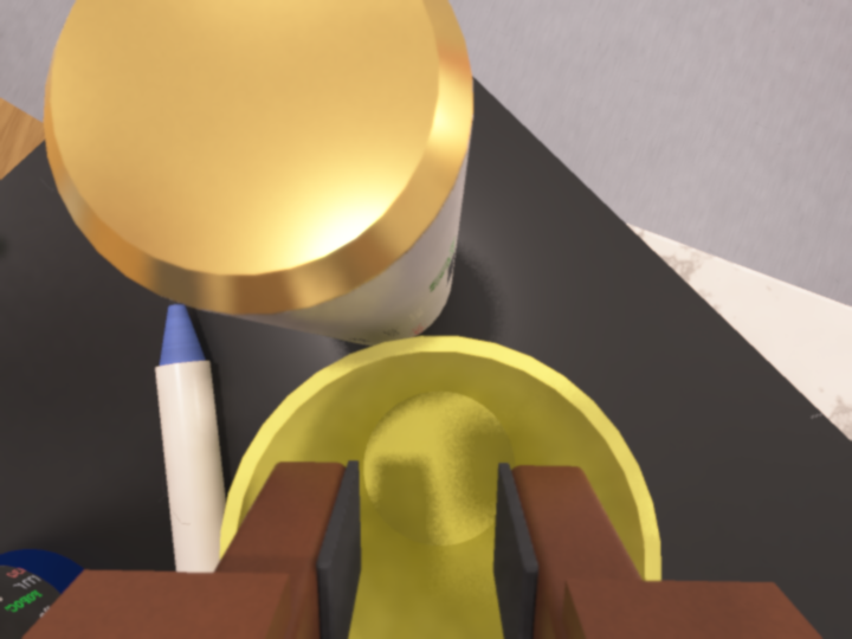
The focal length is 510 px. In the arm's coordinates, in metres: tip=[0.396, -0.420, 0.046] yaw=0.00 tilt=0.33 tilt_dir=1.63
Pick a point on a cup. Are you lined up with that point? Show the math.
Cup: pixel (443, 472)
Spot straight below the gripper: (434, 444)
Error right in the picture ≈ 0.003 m
Error up in the picture ≈ -0.010 m
Picture right, in the arm's axes = (cos(yaw), sin(yaw)) = (cos(0.00), sin(0.00)) = (1.000, 0.000)
Picture up, in the arm's axes = (-sin(yaw), cos(yaw)) = (0.000, 1.000)
Move = error right * picture right + error up * picture up = 0.003 * (1.000, 0.000) + (-0.010) * (0.000, 1.000) = (0.003, -0.010) m
Goal = tip + move = (0.396, -0.420) + (0.003, -0.010) = (0.399, -0.430) m
Length of the move = sqrt(0.003^2 + (-0.010)^2) = 0.010 m
Lined up (within 0.02 m)? 0.010 < 0.02, so yes
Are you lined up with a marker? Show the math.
Marker: pixel (189, 445)
Spot straight below the gripper: (434, 444)
Error right in the picture ≈ -0.082 m
Error up in the picture ≈ 0.000 m
Picture right, in the arm's axes = (cos(yaw), sin(yaw)) = (cos(0.00), sin(0.00)) = (1.000, 0.000)
Picture up, in the arm's axes = (-sin(yaw), cos(yaw)) = (0.000, 1.000)
Move = error right * picture right + error up * picture up = -0.082 * (1.000, 0.000) + 0.000 * (0.000, 1.000) = (-0.082, 0.000) m
Goal = tip + move = (0.396, -0.420) + (-0.082, 0.000) = (0.314, -0.420) m
Length of the move = sqrt((-0.082)^2 + 0.000^2) = 0.082 m
Lined up (within 0.02 m)? 0.082 >= 0.02, so no
